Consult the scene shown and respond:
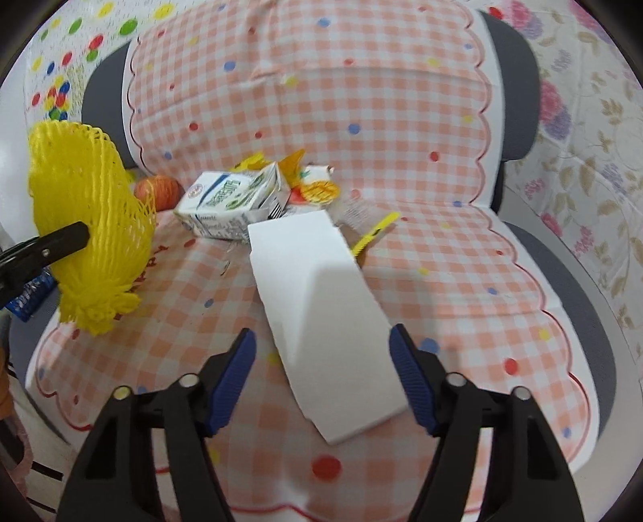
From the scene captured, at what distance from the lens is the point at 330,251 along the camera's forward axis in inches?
7.56

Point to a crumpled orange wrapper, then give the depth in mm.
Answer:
(318, 189), 242 mm

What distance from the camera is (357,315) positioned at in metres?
0.170

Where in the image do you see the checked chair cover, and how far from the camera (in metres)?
(462, 281), 0.206 metres

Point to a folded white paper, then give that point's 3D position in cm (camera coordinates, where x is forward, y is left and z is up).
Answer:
(322, 301), at (17.1, -0.1, -2.1)

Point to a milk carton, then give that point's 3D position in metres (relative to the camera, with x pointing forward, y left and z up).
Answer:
(229, 205), at (0.198, 0.078, 0.056)

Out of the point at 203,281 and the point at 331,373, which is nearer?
the point at 331,373

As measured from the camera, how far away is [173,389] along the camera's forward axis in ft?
0.213

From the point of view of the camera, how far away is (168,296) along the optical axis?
18.2 centimetres

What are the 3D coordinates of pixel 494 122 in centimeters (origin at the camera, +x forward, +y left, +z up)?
(23.2, -24.0, 20.4)

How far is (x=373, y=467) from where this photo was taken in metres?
0.101

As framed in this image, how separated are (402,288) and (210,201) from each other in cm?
19.2

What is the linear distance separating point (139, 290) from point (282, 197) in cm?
16.7

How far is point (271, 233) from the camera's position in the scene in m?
0.190

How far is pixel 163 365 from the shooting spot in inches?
5.33

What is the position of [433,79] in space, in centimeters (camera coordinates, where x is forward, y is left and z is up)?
(22.0, -14.2, 24.3)

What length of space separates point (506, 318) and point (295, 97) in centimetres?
33.2

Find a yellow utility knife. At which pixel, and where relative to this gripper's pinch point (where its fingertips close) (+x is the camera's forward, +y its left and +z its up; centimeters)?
[374, 233], offset (8.7, -4.7, 7.0)

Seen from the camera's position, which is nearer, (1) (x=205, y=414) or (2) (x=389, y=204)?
(1) (x=205, y=414)

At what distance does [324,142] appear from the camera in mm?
295

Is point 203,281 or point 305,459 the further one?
point 203,281

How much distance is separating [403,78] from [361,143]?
4.34 inches
